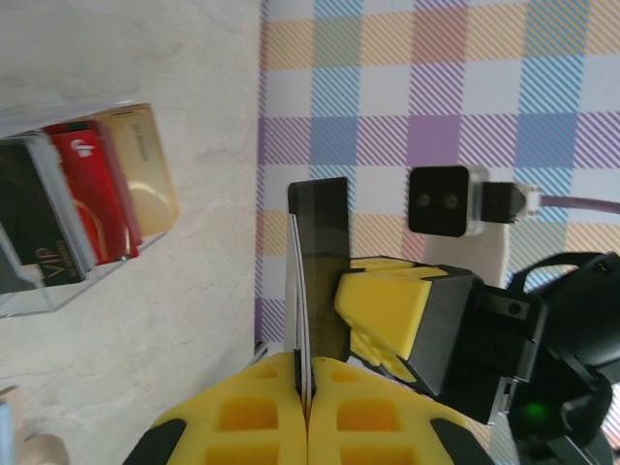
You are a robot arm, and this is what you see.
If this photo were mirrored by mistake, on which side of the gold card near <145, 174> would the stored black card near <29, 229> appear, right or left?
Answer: right
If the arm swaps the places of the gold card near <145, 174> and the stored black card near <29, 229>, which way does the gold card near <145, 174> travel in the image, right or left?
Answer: left
